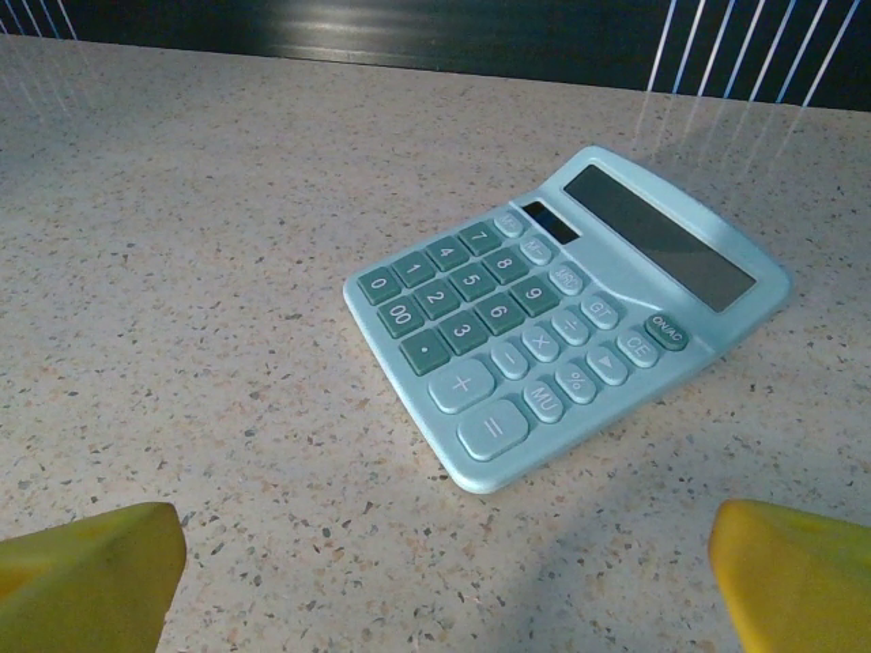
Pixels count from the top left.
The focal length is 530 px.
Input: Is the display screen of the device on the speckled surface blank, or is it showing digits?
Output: Blank
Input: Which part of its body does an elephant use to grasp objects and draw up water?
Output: Its trunk
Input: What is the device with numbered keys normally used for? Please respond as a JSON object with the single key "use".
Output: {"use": "performing arithmetic calculations"}
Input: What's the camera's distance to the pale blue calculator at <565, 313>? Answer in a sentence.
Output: Its depth is about 209mm.
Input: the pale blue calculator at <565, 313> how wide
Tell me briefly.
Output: Around 148mm, I'd say.
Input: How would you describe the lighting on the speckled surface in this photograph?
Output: The lighting is uneven, with the surface brighter in some areas and soft shadows in others.
